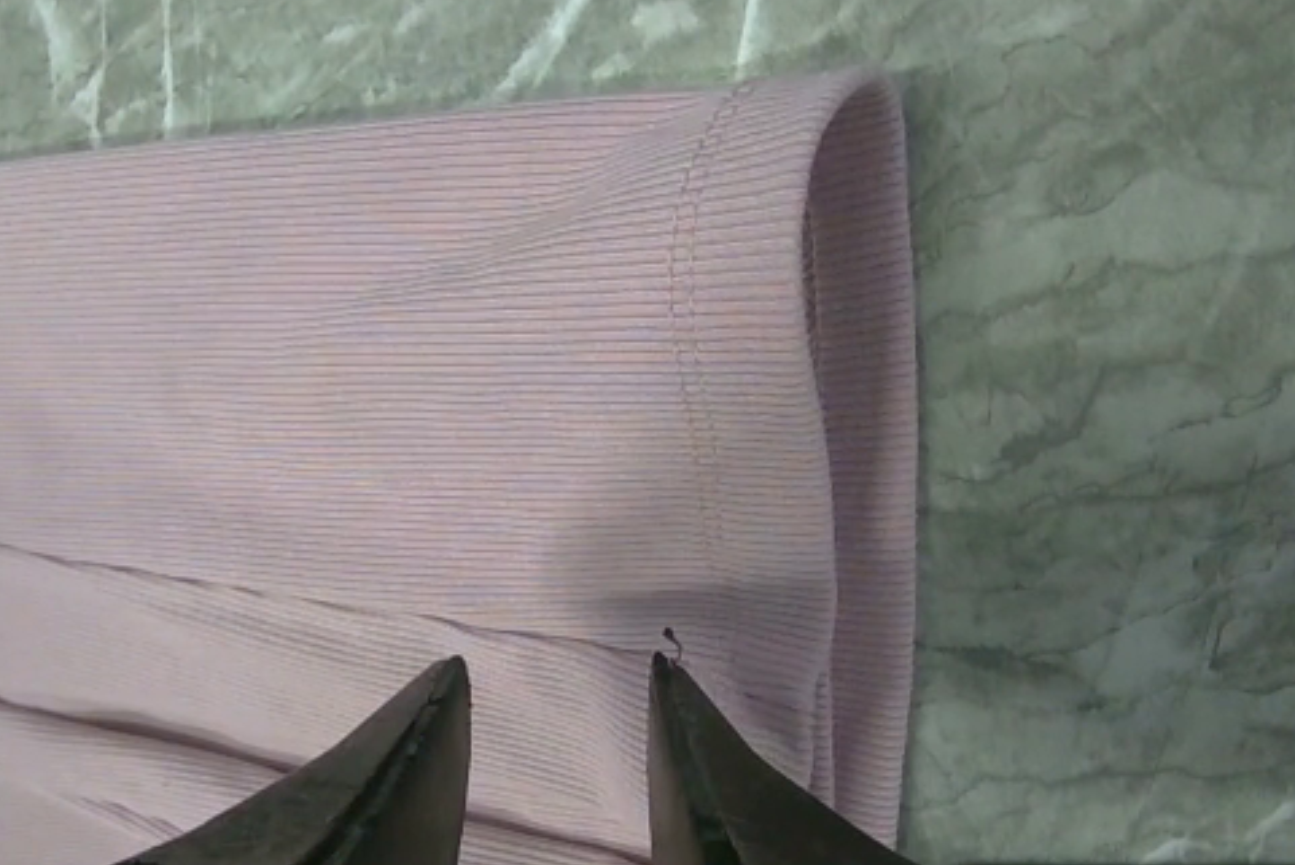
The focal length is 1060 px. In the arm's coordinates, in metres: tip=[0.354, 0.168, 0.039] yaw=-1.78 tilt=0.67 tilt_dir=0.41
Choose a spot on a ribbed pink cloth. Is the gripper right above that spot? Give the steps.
Ribbed pink cloth: at (125, 459)
Going straight down, the gripper lands at: (614, 632)
Gap right in the picture ≈ -0.101 m
Gap up in the picture ≈ 0.017 m
Picture right, in the arm's axes = (cos(yaw), sin(yaw)) = (cos(-1.78), sin(-1.78)) = (-0.208, -0.978)
Picture up, in the arm's axes = (-sin(yaw), cos(yaw)) = (0.978, -0.208)
Move = gap right * picture right + gap up * picture up = -0.101 * (-0.208, -0.978) + 0.017 * (0.978, -0.208) = (0.038, 0.095) m
Target = tip + move = (0.354, 0.168) + (0.038, 0.095) = (0.392, 0.263) m
Distance to move = sqrt(0.038^2 + 0.095^2) = 0.102 m
Lined up (within 0.02 m)? 0.102 >= 0.02, so no
